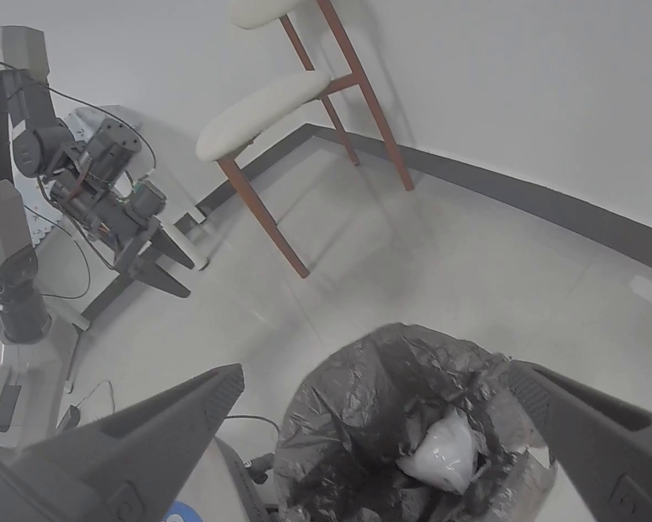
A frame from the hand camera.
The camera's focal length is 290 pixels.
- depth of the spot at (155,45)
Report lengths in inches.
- 40.7 inches.
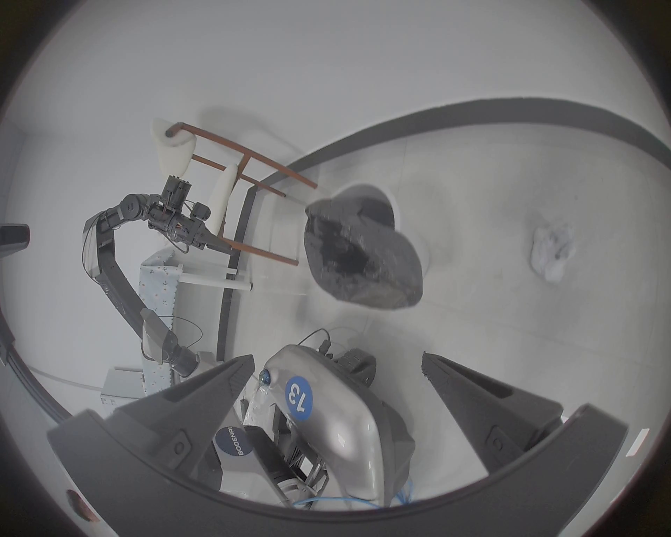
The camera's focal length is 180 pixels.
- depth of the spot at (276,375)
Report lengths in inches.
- 15.7 inches.
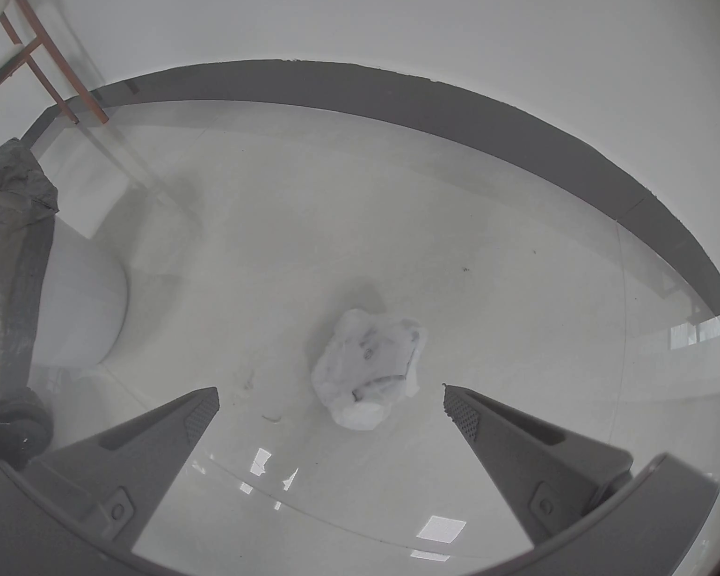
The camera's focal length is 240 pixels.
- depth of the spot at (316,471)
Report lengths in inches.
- 7.8 inches.
